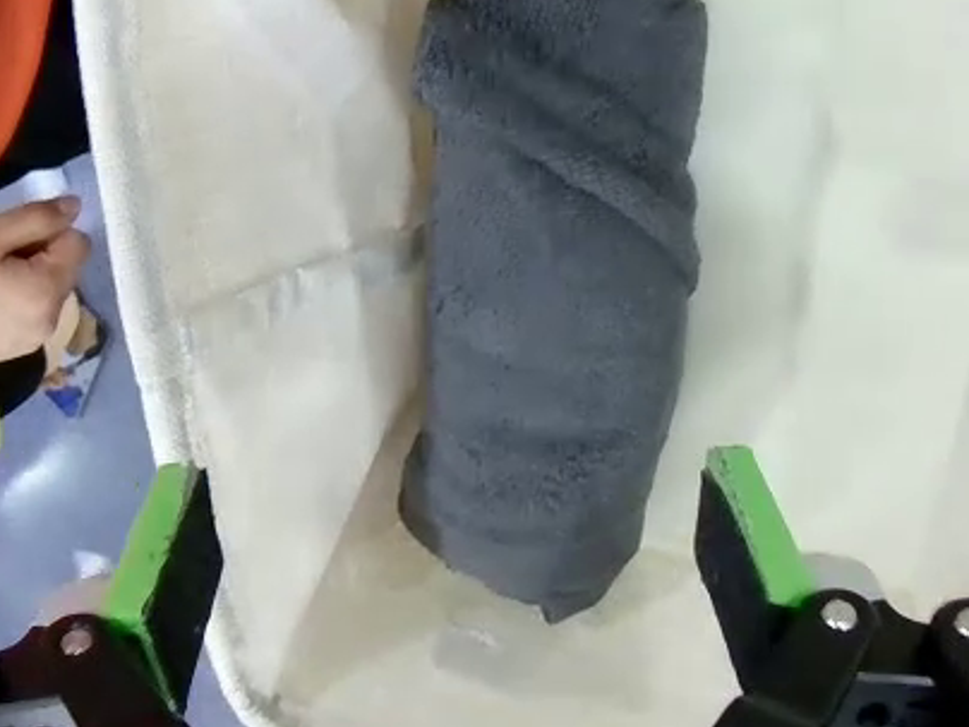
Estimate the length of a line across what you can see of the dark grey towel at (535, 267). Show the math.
Actual span ≈ 7.3 cm
Endpoints: (428, 264), (699, 273)
Span in the image = √((699 - 428)² + (273 - 264)²) = 271 px
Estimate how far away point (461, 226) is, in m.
0.226
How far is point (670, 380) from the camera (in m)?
0.230
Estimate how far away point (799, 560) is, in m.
0.103
